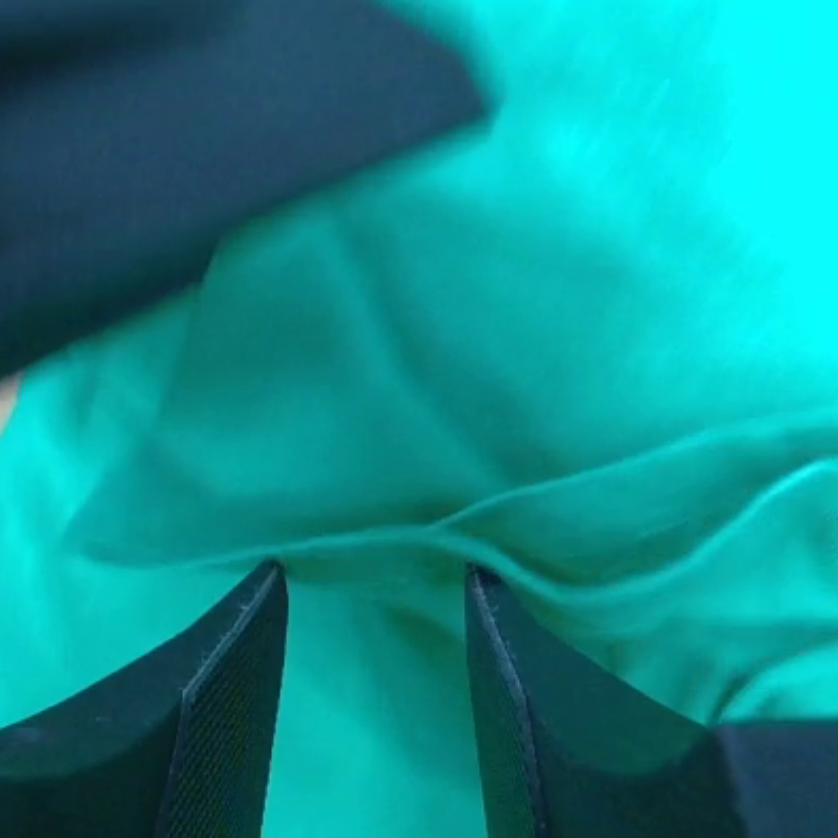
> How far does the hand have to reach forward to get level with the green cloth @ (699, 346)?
48 mm
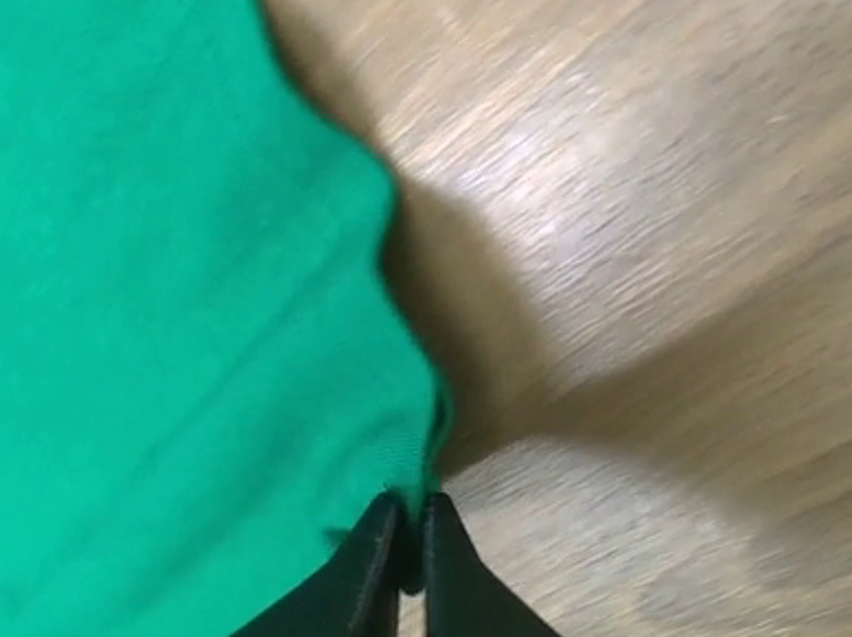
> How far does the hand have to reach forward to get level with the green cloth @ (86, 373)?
55 mm
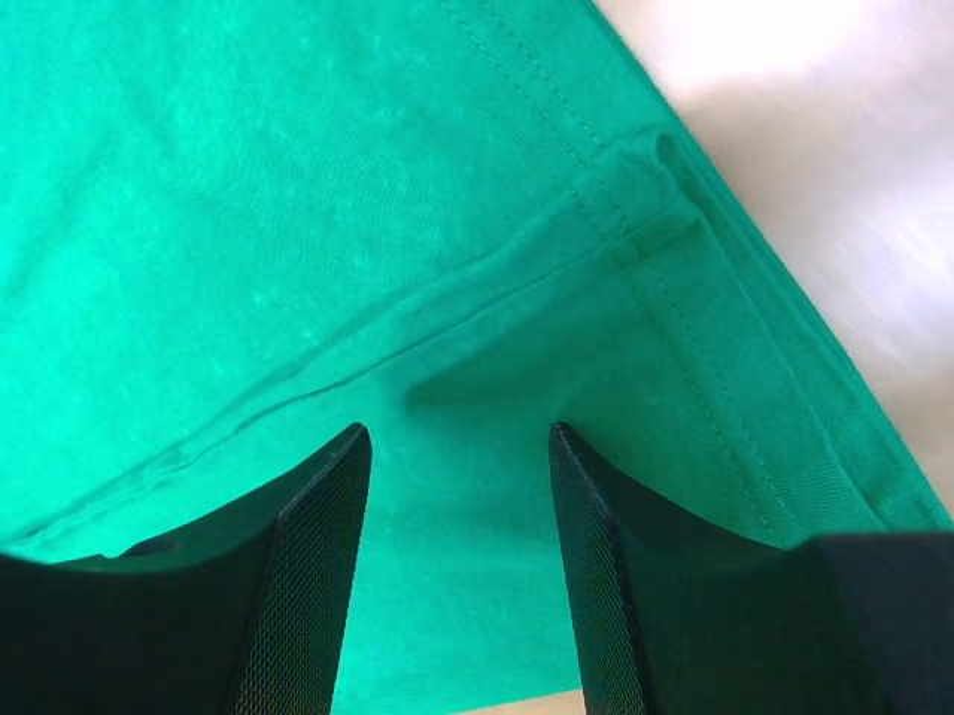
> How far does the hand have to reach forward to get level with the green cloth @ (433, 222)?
39 mm
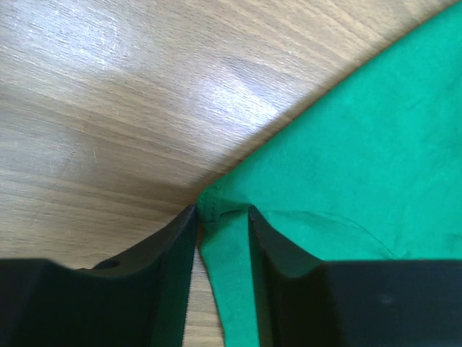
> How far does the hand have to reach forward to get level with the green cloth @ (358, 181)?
37 mm
